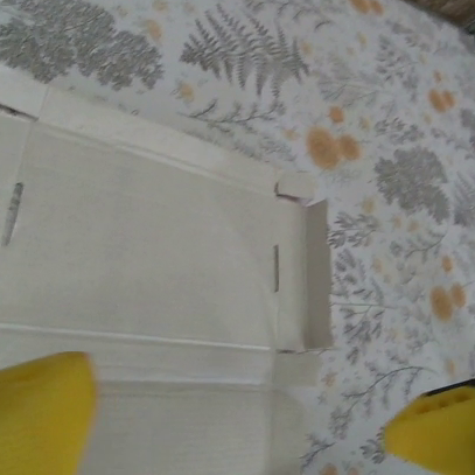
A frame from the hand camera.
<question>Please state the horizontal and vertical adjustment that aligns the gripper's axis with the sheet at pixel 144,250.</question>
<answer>Move the gripper 10.0 cm left and 9.3 cm down.</answer>
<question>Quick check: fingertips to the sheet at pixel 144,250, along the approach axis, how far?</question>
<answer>I'd say 19.6 cm.</answer>
